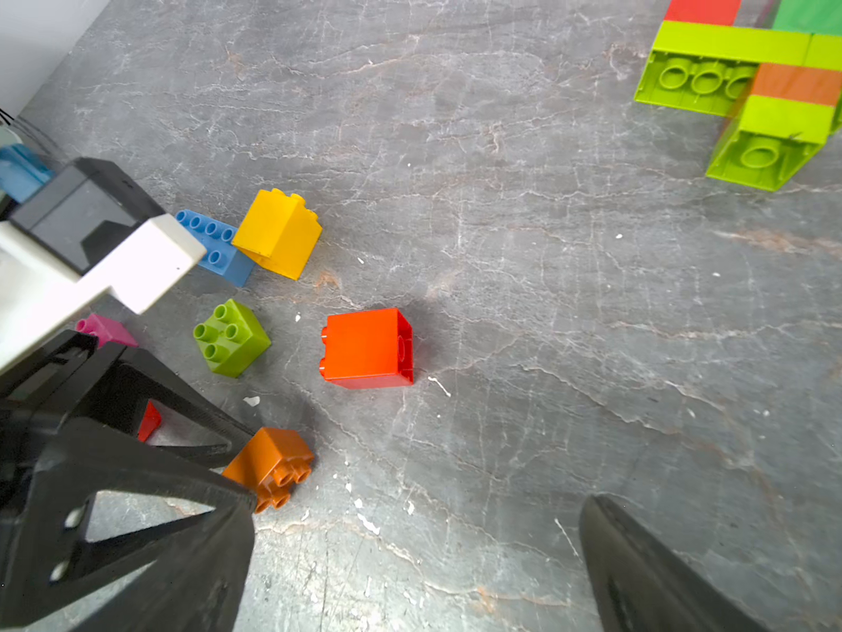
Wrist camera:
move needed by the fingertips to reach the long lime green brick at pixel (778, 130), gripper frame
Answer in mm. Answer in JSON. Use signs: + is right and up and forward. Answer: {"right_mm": 162, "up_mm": 86, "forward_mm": 116}
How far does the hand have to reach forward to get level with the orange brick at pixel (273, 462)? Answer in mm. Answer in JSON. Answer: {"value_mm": 58}
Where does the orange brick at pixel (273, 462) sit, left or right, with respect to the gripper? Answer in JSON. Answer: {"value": "left"}
